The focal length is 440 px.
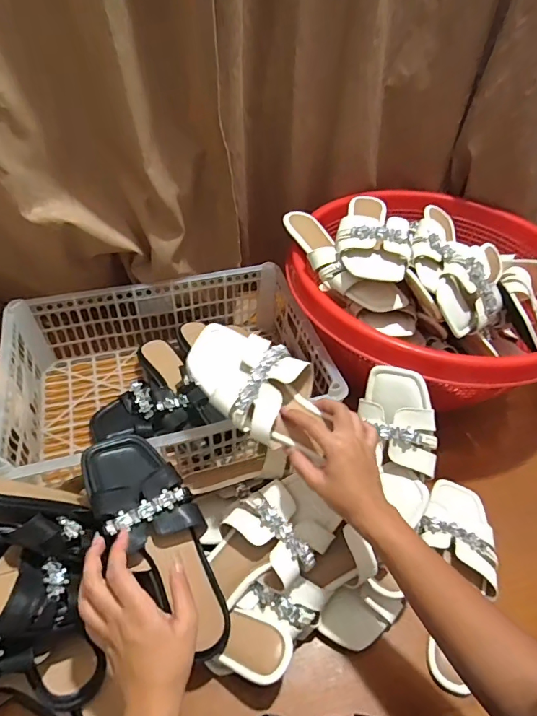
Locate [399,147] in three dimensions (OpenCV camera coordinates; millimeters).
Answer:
(235, -378, 790)

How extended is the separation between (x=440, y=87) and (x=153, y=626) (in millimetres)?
821

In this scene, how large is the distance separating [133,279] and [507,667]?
2.300 feet

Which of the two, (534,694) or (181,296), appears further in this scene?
(181,296)

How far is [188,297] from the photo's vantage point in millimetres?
767

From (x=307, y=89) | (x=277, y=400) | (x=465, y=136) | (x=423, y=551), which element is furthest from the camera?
(x=465, y=136)

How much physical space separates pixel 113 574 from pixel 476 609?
1.012ft

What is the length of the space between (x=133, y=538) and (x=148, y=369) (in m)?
0.35

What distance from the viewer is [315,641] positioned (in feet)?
1.65

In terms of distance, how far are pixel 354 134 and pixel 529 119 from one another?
266 mm

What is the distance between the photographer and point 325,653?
49.7cm

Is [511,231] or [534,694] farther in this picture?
[511,231]

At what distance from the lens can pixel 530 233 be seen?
29.18 inches

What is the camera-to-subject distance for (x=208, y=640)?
448mm

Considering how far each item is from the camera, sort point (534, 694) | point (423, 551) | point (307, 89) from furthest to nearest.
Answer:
point (307, 89) > point (423, 551) > point (534, 694)

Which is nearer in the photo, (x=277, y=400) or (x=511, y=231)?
(x=277, y=400)

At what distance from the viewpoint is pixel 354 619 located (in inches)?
20.13

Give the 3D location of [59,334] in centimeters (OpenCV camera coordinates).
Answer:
(-35.3, -4.0, 74.2)

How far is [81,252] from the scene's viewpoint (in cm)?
65.3

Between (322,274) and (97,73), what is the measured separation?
1.231 ft

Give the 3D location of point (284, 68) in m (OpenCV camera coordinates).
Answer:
(0.022, -0.419, 0.636)

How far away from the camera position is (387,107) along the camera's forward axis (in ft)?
2.43

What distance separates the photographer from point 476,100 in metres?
0.71
